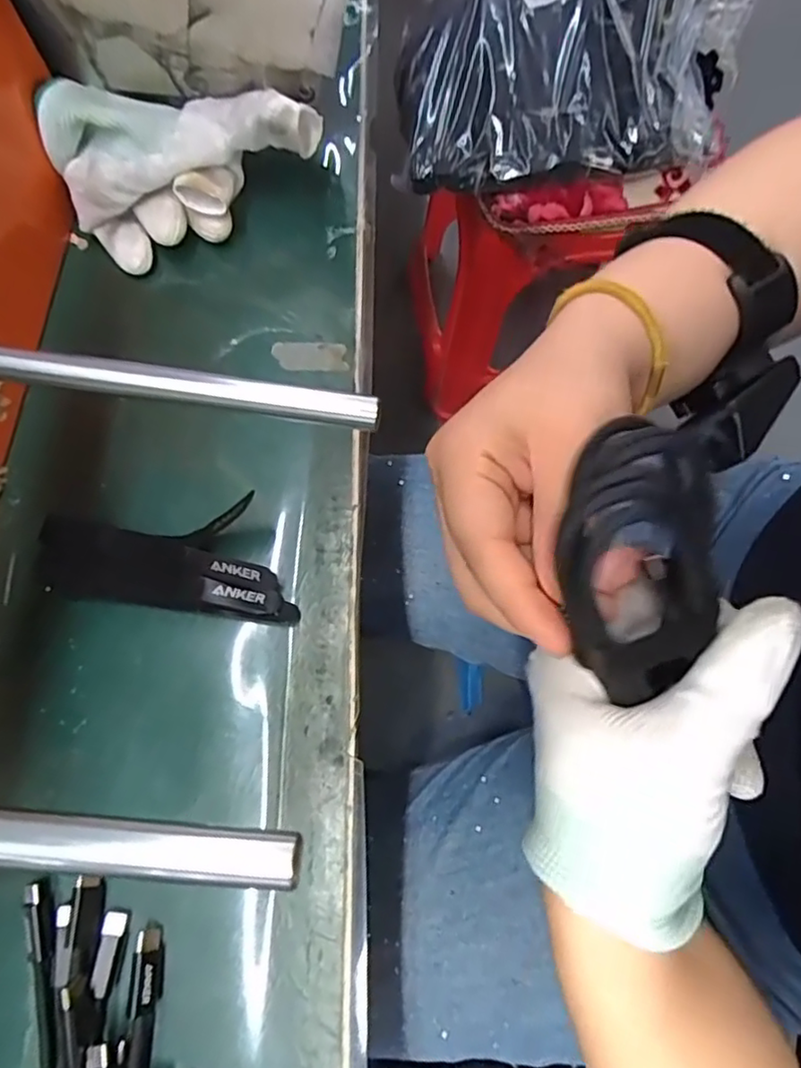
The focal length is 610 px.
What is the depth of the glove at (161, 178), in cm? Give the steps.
Endpoints: (39, 133), (322, 133)
Physical size: about 12.9 cm
Apparent size = 322 - 39 = 283 px
Depth = focal length * physical size / apparent size = 610 * 12.9 / 283 = 27.8 cm
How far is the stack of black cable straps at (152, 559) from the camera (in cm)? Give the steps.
Endpoints: (39, 575), (297, 607)
Physical size: about 11.0 cm
Apparent size = sqrt((297 - 39)^2 + (607 - 575)^2) = 260 px
Depth = focal length * physical size / apparent size = 610 * 11.0 / 260 = 25.8 cm
